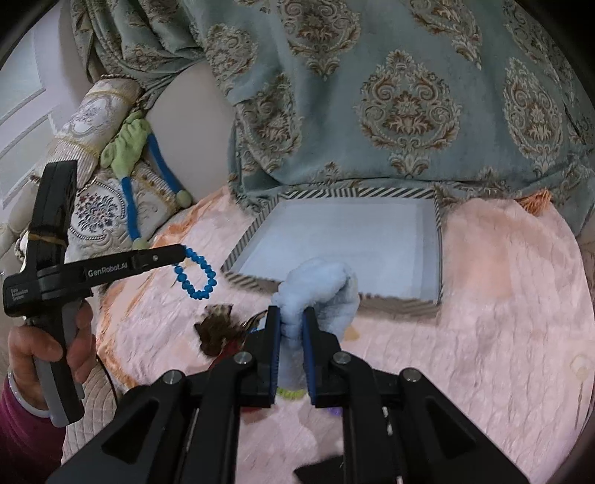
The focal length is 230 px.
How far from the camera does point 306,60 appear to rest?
327 millimetres

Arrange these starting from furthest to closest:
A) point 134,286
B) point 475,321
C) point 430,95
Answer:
point 134,286 → point 430,95 → point 475,321

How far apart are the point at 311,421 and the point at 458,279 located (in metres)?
0.25

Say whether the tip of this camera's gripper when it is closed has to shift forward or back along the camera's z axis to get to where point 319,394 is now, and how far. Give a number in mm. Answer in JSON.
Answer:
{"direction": "back", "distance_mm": 64}

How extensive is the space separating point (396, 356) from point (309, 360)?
0.592 feet

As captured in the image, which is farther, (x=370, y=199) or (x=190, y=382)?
(x=370, y=199)

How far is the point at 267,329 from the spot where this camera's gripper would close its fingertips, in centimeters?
3.1

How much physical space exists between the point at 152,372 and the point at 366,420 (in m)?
0.39

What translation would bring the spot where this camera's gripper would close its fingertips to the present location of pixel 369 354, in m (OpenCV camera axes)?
(0.090, 0.074, 0.094)

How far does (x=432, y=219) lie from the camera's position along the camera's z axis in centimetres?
31.2

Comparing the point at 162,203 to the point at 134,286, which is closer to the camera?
the point at 134,286

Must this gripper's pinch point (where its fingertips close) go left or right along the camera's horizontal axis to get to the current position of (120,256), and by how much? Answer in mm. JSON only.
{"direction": "left", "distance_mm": 113}

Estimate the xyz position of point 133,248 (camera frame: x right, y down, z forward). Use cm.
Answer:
(-50.7, -1.8, 63.0)

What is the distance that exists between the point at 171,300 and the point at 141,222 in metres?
0.49

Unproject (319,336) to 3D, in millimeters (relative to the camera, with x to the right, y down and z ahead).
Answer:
(14, 36, 95)

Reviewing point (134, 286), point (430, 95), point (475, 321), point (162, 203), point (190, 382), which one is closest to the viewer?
point (190, 382)

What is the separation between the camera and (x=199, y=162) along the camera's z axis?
731 mm

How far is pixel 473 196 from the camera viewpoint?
282 millimetres

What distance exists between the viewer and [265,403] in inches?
2.59

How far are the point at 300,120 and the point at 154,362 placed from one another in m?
0.54

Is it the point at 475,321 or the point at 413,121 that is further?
the point at 413,121

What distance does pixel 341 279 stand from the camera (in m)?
0.13

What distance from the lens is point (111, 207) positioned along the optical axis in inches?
25.83

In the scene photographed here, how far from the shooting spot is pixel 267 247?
42.3cm

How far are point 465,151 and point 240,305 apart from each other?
1.576 ft

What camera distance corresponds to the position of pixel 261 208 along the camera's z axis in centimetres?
53.7

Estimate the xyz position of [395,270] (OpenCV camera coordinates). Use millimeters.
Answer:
(148, 23, 289)
